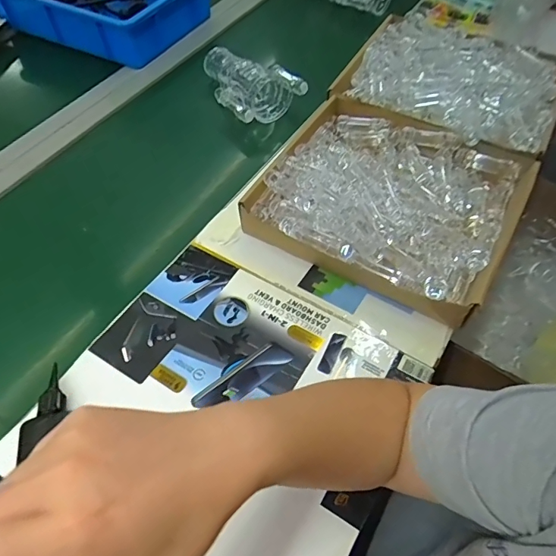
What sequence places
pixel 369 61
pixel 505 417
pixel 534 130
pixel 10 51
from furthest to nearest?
pixel 10 51, pixel 369 61, pixel 534 130, pixel 505 417

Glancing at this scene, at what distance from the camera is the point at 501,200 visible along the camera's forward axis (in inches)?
23.44

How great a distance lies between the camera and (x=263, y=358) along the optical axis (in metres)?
0.491

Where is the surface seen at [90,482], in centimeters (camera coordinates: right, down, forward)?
(-7.5, 8.1, 17.6)

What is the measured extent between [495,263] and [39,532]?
0.468 meters

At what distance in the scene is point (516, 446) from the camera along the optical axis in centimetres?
26.9

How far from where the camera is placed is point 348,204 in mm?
523

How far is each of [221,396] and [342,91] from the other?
50.3cm

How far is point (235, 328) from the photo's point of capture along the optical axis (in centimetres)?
51.3

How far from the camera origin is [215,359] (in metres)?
0.492

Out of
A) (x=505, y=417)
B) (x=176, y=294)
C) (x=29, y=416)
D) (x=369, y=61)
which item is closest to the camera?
(x=505, y=417)

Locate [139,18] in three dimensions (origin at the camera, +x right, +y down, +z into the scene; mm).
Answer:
(-245, -460, 794)

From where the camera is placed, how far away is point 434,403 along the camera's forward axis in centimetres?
33.5

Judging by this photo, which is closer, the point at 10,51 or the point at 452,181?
the point at 452,181

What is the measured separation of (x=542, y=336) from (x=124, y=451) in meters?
0.678

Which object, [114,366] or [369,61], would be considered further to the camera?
[369,61]

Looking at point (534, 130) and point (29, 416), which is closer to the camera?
point (29, 416)

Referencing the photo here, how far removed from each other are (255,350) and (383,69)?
48.8 cm

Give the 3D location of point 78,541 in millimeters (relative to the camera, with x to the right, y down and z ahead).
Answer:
(-74, 98, 164)

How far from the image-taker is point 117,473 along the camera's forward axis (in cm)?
18.3

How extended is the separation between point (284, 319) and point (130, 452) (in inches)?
13.18

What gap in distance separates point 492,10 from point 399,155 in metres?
0.623

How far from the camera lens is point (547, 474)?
0.248 metres
